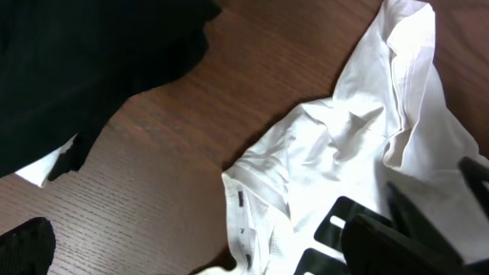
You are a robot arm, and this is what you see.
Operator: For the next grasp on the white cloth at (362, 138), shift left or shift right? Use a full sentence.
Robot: To grasp the white cloth at (362, 138), the jaws have to slide right.
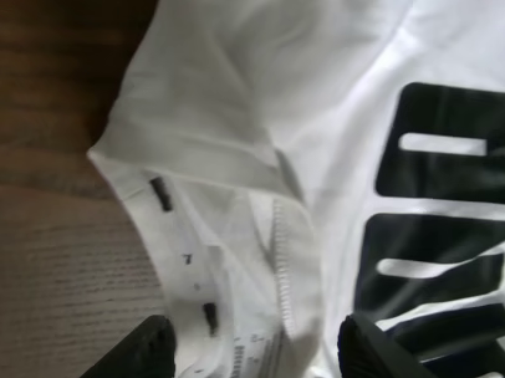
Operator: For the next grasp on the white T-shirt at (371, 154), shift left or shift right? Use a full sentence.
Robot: To grasp the white T-shirt at (371, 154), the jaws have to slide right.
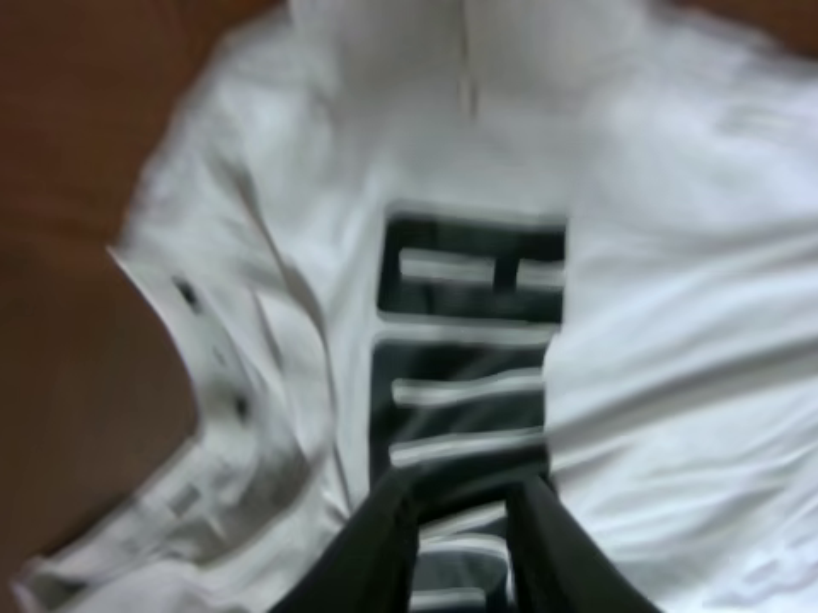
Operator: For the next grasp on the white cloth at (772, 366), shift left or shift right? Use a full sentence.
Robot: To grasp the white cloth at (772, 366), the jaws have to slide right.
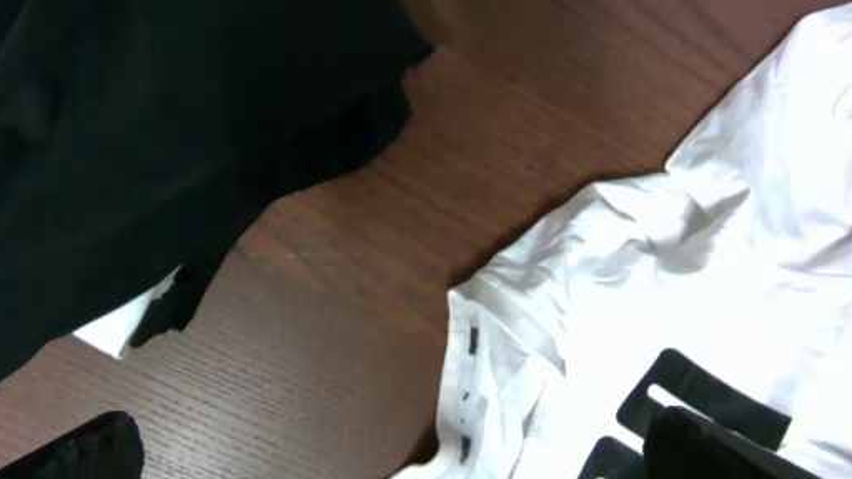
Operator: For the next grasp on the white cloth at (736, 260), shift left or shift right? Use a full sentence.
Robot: To grasp the white cloth at (736, 260), the jaws have to slide right.
